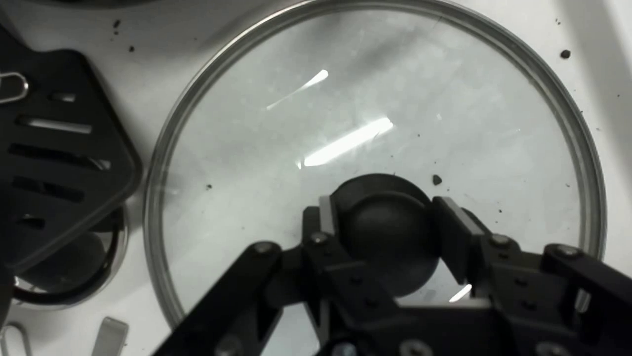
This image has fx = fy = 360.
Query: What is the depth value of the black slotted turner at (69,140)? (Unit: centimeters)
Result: Around 18.8 cm.
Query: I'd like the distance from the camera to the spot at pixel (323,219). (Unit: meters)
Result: Around 0.143 m.
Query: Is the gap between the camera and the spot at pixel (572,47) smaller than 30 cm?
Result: Yes.
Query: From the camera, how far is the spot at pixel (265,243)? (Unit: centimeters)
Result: Around 11.9 cm.
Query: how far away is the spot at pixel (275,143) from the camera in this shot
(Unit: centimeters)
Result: Around 21.1 cm.
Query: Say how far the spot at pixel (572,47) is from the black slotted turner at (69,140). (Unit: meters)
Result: Around 0.278 m.
